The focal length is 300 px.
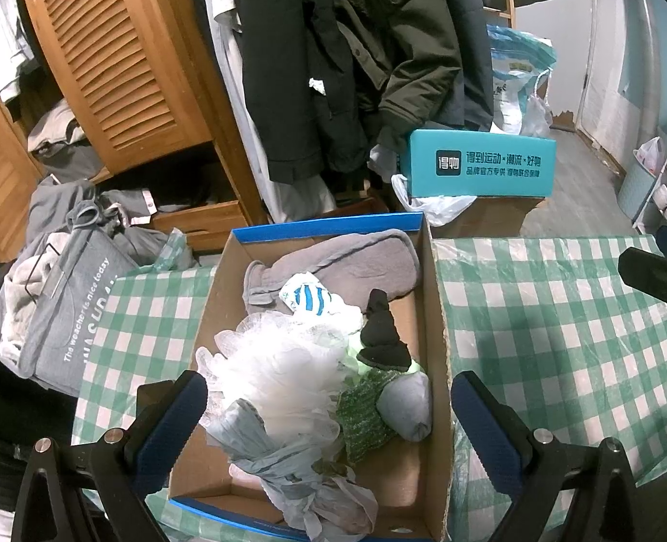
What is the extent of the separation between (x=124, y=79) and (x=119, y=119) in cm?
12.0

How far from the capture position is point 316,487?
0.536ft

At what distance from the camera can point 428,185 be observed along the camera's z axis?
21.05 inches

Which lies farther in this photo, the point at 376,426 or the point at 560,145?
the point at 560,145

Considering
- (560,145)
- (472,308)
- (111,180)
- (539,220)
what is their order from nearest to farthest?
1. (472,308)
2. (111,180)
3. (539,220)
4. (560,145)

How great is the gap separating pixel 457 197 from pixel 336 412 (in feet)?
1.559

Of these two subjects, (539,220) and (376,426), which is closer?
(376,426)

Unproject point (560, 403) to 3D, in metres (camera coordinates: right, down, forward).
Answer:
(0.283, 0.157, 0.256)

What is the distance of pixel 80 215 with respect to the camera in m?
0.414

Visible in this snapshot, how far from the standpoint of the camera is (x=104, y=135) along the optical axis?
0.563 meters

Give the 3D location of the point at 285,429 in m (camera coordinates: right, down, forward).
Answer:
(-0.036, 0.117, 0.195)

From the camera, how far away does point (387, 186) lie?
0.837 metres

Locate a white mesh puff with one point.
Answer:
[276, 372]

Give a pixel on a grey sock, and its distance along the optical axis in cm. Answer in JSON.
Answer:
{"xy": [406, 406], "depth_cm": 24.0}

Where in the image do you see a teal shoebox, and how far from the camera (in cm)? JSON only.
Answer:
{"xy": [479, 165], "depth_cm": 50.2}

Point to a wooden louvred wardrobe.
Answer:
[113, 73]

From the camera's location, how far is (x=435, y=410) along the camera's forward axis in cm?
23.1

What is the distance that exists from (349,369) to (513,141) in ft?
1.735

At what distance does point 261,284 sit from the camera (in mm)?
341

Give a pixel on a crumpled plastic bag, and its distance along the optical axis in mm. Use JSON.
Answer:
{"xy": [315, 488], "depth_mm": 163}

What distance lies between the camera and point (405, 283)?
32.8 centimetres

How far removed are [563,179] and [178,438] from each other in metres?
1.534

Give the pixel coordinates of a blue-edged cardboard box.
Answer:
[435,329]
